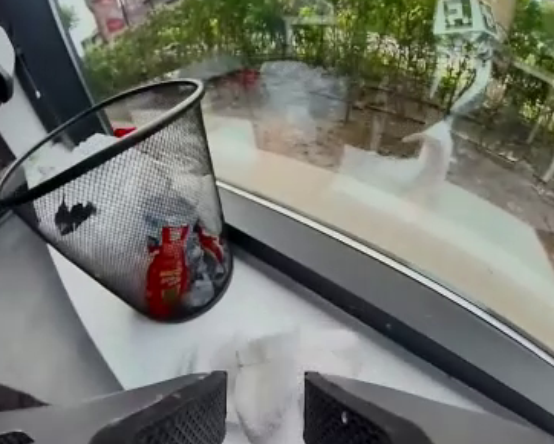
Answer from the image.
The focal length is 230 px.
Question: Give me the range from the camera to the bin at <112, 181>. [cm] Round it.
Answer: Approximately 16 centimetres

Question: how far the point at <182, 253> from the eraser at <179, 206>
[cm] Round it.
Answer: Eraser not found

